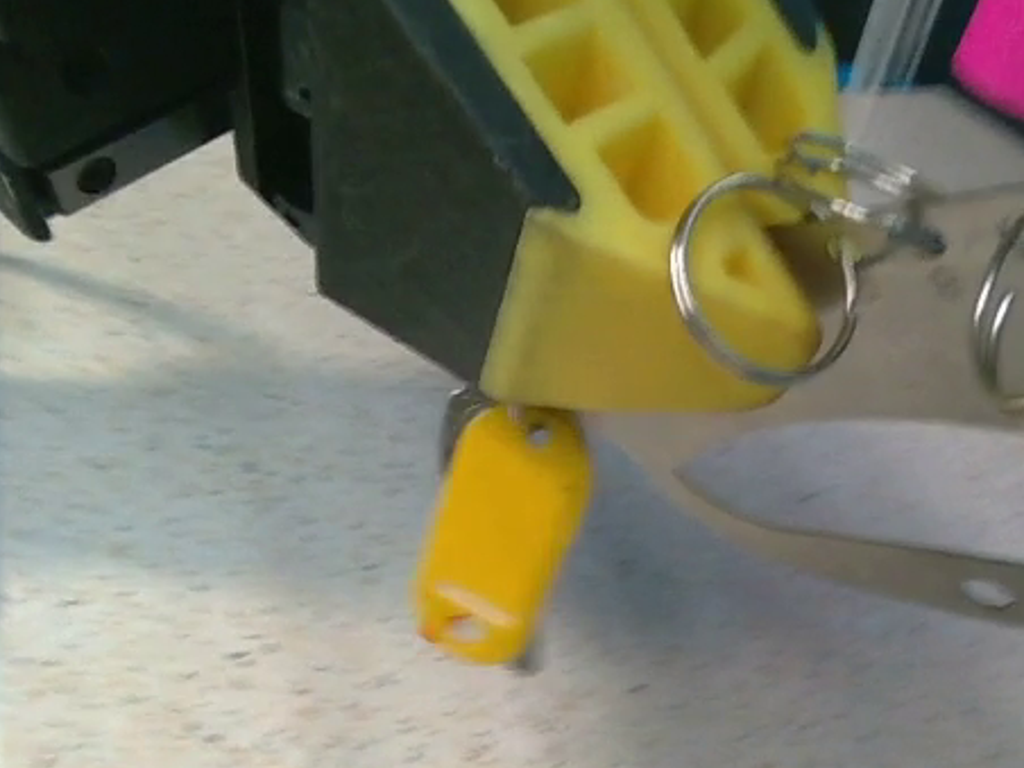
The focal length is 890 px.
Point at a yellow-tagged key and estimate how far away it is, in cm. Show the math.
Location: (519, 474)
Edges: (435, 512), (565, 551)
Size in the image = sqrt((565 - 435)^2 + (551 - 512)^2) = 136 px
Physical size ≈ 2.2 cm
Depth = focal length * physical size / size in the image = 890 * 2.2 / 136 = 14.4 cm
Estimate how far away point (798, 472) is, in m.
0.384
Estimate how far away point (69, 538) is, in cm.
30.2
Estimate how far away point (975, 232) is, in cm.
8.5
